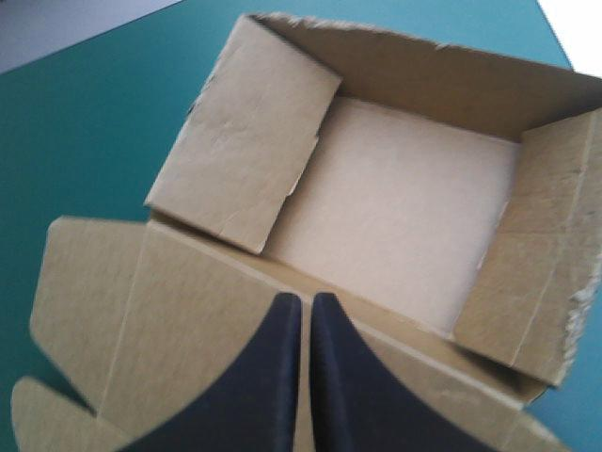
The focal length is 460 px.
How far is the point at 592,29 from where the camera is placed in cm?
35.7

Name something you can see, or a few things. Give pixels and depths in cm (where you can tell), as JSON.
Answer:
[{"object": "side wall", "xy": [249, 132]}, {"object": "tray floor", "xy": [404, 198], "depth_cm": 34.0}]

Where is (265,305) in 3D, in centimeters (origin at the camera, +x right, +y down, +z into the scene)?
(-1.9, 5.6, 25.8)

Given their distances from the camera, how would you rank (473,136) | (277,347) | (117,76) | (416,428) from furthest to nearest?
(117,76) > (473,136) > (277,347) > (416,428)

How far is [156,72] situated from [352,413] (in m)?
0.439

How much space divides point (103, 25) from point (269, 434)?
531 mm

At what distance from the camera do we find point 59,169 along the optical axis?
0.454 meters

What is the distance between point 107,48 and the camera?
0.482 metres

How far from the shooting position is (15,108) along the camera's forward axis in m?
0.497

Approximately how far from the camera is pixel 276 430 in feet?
0.208

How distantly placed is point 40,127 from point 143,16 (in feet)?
0.505

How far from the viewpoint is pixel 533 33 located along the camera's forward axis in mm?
352

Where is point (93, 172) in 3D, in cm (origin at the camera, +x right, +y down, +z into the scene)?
(-19.5, -3.0, 44.1)

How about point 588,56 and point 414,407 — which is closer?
point 414,407

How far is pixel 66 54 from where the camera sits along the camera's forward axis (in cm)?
49.9

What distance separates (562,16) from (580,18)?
0.013m

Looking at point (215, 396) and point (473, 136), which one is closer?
point (215, 396)

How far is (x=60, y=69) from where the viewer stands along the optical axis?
0.494 meters
